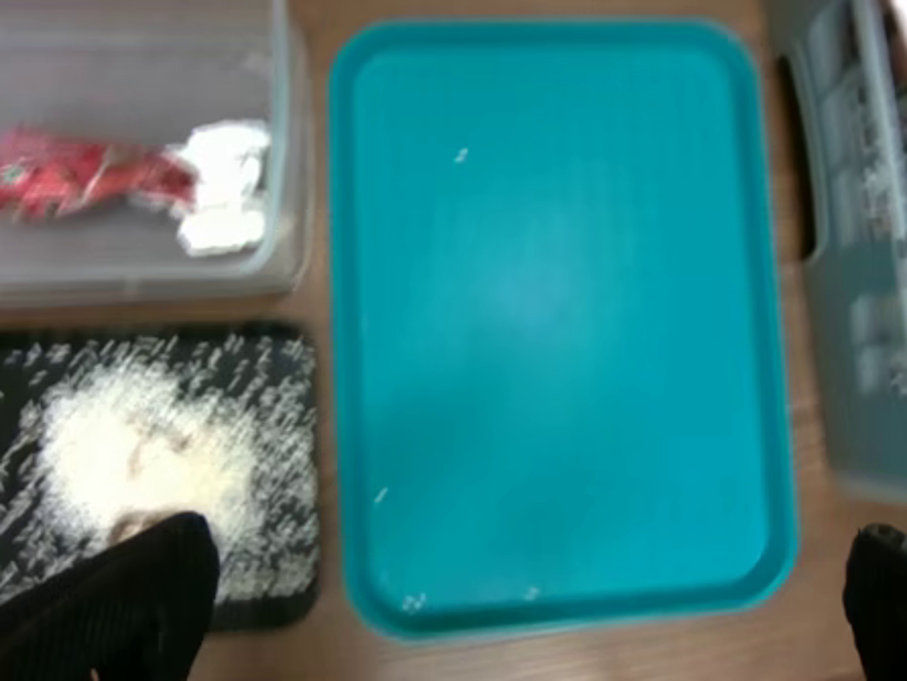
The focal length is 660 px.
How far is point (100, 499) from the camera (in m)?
0.42
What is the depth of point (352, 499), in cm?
43.0
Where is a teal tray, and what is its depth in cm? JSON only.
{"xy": [566, 486], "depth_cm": 45.0}
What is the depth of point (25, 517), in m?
0.41
